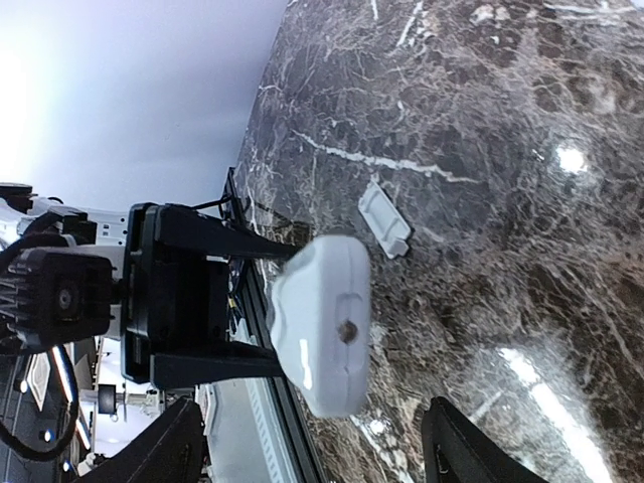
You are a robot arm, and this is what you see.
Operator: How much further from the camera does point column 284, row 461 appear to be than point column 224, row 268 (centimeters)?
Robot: About 9.2 cm
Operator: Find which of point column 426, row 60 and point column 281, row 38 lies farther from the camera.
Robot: Point column 281, row 38
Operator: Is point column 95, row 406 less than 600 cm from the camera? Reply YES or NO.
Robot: YES
